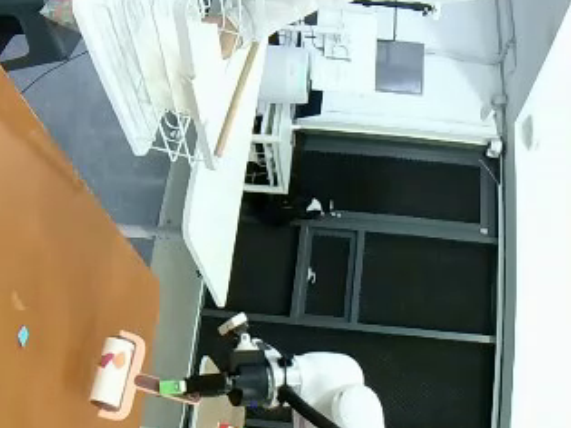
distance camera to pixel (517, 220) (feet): 11.1
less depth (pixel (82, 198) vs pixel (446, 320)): pixel (82, 198)
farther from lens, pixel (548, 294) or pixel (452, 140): pixel (452, 140)
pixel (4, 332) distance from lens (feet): 2.3
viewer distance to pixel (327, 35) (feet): 9.8
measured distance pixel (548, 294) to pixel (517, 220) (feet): 1.4
